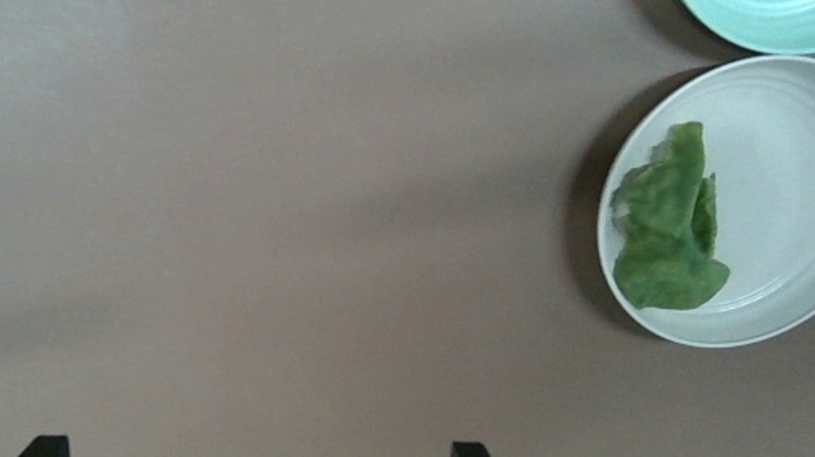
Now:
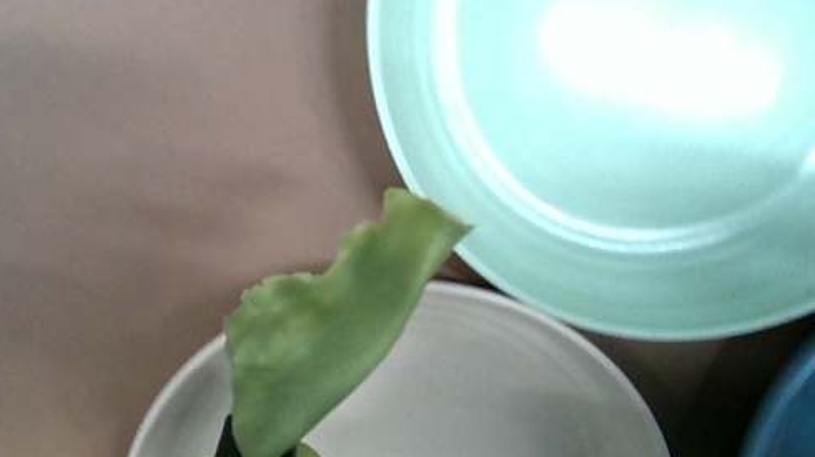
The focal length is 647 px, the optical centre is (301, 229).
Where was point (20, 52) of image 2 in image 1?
[465, 48]
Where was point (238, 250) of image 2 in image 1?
[604, 102]
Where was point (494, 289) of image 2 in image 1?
[746, 63]
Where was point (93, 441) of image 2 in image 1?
[554, 242]
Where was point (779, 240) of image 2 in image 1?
out of view
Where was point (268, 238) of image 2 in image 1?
[618, 89]
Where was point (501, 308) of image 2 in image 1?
[763, 67]
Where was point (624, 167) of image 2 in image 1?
out of view
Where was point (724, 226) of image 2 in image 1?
out of view
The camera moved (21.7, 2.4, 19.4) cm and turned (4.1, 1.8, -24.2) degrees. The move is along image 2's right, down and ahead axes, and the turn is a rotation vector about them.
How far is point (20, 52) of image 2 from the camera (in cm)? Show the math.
In image 1: (465, 48)
Lens distortion: small
Without the rotation = (465, 48) rotated by (-4.1, -1.8, 24.2) degrees = (491, 174)
Parallax in x = 491 - 20 = 471 px
Pixels from centre = 491 - 301 = 190 px
Depth = (focal length · move right - pixels from centre · move ahead) / parallax = (647 · 21.7 - 190 · 19.4) / 471 = (14039.9 - 3686) / 471 = 10353.9 / 471 = 22.0 cm
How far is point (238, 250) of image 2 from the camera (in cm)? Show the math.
In image 1: (604, 102)
Lens distortion: small
Without the rotation = (604, 102) rotated by (-4.1, -1.8, 24.2) degrees = (594, 278)
Parallax in x = 594 - 238 = 356 px
Pixels from centre = 594 - 301 = 293 px
Depth = (focal length · move right - pixels from centre · move ahead) / parallax = (647 · 21.7 - 293 · 19.4) / 356 = (14039.9 - 5684.2) / 356 = 8355.7 / 356 = 23.5 cm
